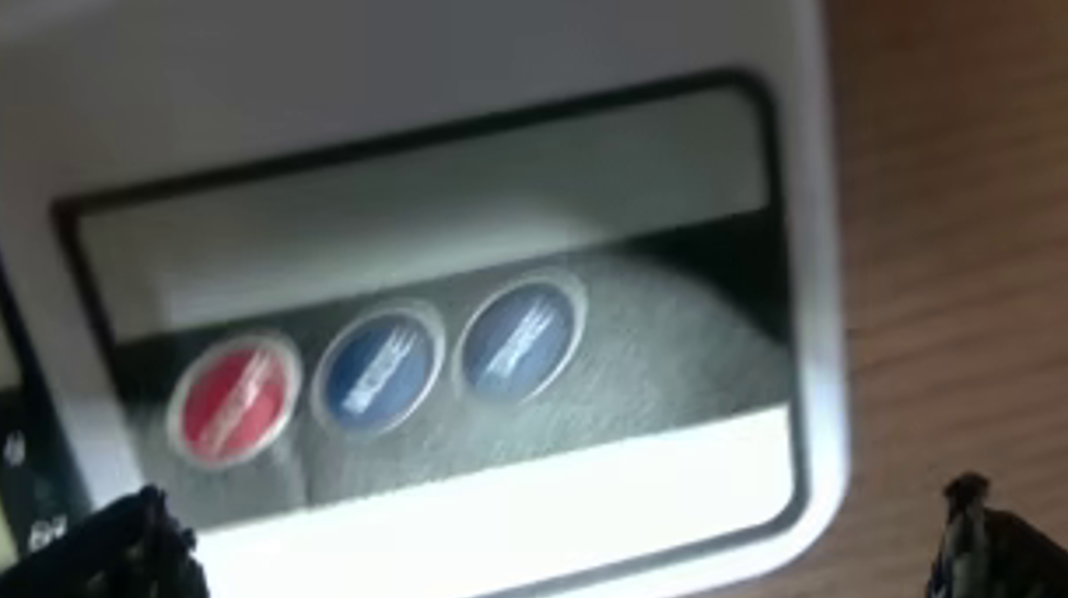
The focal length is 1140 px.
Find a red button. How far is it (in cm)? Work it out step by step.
Position in the image: (232, 403)
Edge pixels: (173, 400), (295, 400)
Apparent span = 295 - 173 = 122 px
Actual span ~ 1.2 cm
Distance from the camera = focal length * actual span / apparent span = 1140 * 1.2 / 122 = 11.2 cm
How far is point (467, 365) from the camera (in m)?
0.115
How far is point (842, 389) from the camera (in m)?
0.125
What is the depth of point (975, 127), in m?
0.138
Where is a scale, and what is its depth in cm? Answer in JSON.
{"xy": [138, 89], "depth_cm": 10.0}
